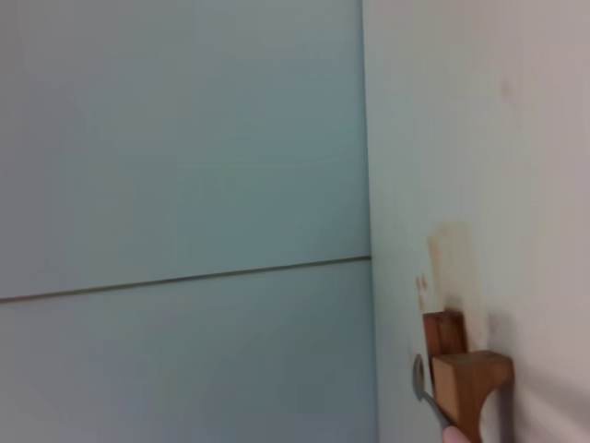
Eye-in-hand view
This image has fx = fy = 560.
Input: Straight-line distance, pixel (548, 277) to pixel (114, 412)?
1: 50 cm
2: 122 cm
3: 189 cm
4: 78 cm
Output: 1
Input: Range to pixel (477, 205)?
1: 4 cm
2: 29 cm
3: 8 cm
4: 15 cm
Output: 2
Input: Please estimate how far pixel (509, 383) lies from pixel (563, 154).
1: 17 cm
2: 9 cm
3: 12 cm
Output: 3
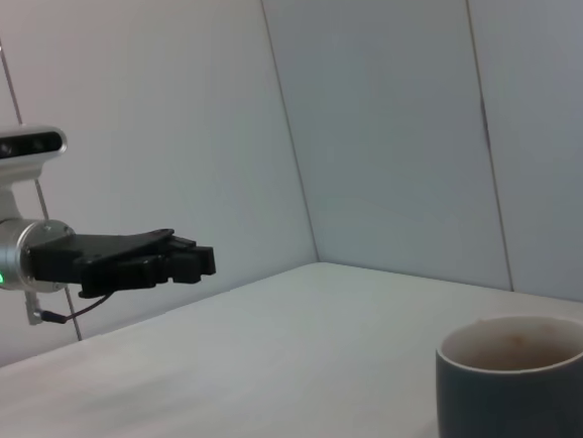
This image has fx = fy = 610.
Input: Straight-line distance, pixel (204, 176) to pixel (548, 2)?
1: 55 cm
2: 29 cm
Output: 1
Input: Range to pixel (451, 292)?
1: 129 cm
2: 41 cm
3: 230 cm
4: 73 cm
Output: 4
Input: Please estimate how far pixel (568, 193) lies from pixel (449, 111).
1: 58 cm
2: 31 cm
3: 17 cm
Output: 3
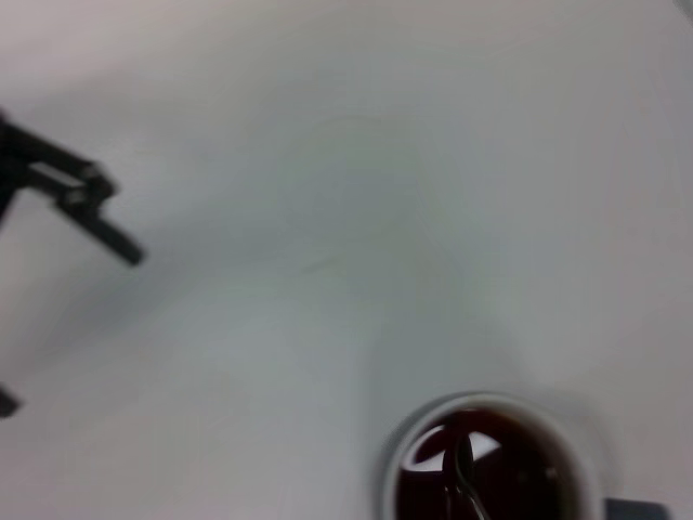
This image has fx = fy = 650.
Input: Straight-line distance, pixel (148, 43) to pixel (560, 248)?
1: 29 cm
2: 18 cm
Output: 1
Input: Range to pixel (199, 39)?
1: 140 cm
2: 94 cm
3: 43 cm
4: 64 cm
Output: 3
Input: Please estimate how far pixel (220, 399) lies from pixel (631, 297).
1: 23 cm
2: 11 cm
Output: 1
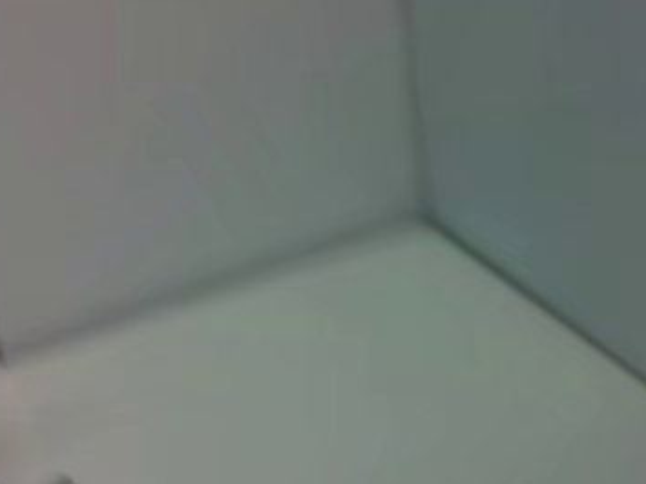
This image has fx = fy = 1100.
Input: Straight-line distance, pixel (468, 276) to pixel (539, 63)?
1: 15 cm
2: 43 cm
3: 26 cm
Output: 3
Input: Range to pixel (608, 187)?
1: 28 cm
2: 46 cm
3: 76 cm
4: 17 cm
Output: 3
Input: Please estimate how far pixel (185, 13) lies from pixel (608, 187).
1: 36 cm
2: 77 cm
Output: 1
